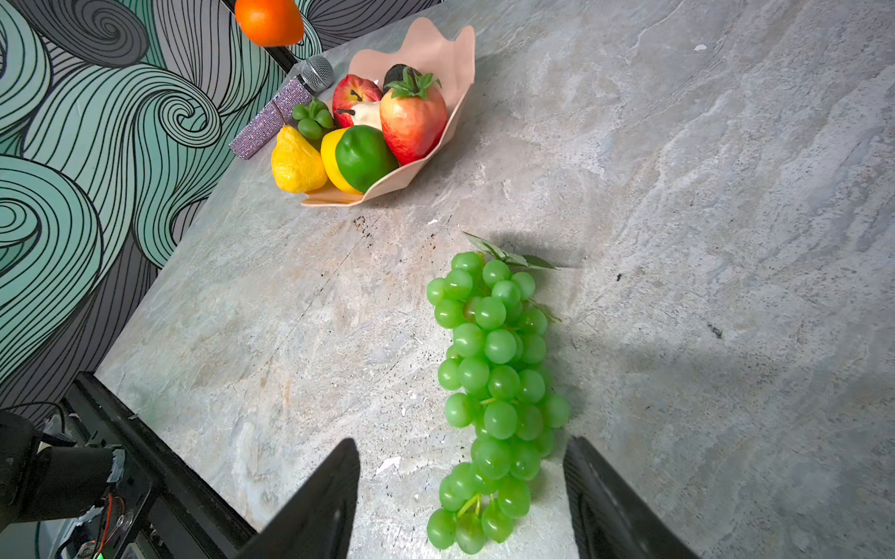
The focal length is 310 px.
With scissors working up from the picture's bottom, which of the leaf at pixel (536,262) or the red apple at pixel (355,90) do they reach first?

The leaf.

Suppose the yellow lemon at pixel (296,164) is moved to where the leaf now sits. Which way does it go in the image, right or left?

Right.

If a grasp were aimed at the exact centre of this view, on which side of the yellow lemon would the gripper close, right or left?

Right.

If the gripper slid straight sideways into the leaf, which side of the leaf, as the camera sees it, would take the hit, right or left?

Left.

